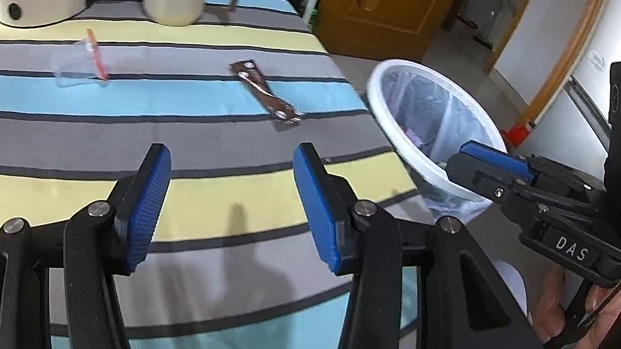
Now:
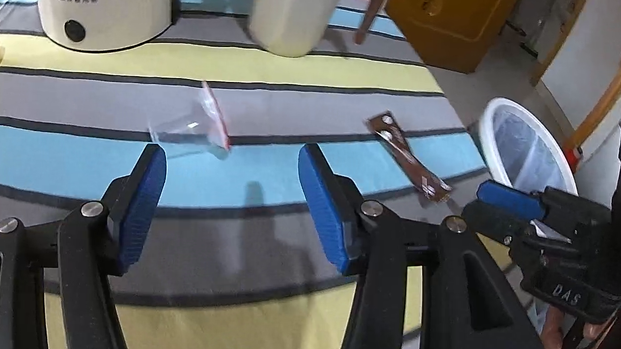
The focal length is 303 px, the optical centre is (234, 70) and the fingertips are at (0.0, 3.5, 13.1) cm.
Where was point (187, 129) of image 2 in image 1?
[81, 69]
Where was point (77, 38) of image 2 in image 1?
[16, 17]
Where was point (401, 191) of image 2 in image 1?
[255, 117]
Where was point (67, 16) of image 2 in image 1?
[10, 1]
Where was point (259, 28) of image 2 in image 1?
[150, 6]
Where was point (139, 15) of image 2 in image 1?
out of view
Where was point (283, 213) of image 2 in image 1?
[141, 121]
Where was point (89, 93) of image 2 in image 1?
[20, 52]
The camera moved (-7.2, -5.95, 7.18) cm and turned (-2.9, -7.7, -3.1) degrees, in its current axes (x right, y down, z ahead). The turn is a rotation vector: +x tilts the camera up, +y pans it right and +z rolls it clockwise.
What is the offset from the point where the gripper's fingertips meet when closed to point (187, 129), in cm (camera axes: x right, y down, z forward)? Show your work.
In image 1: (81, 69)
Lens distortion: large, but it mostly cancels out here
Without the rotation = (81, 69) rotated by (2.9, 7.7, 3.1) degrees = (130, 47)
Shift in y = 47 - 129 = -82 px
Pixels from centre = 47 - 70 = -23 px
Depth = (focal length × move down - pixels from centre × move ahead) / shift = (303 × (-5.95) - (-23) × 7.18) / (-82) = (-1802.85 - (-165.14)) / (-82) = -1637.71 / (-82) = 20.0 cm
Right of the camera = (x - centre x) × depth / focal length = (187 - 234) × 20.0 / 303 = -3.1 cm
Down from the camera = (y - centre y) × depth / focal length = (129 - 70) × 20.0 / 303 = 3.9 cm
From the fingertips = (right, down, depth) - fingertips = (-3.1, 3.9, 20.0) - (0.0, 3.5, 13.1) = (-3.1, 0.4, 6.9) cm
Is that point where the fingertips would close? no
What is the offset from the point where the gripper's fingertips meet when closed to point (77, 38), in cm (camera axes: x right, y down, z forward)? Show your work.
In image 1: (16, 17)
Lens distortion: too large to triangulate
Depth ≈ 22.6 cm
Right of the camera ≈ -13.0 cm
Down from the camera ≈ -2.7 cm
From the fingertips = (right, down, depth) - fingertips = (-13.0, -2.7, 22.6) - (0.0, 3.5, 13.1) = (-13.0, -6.2, 9.5) cm
Is that point where the fingertips would close? no
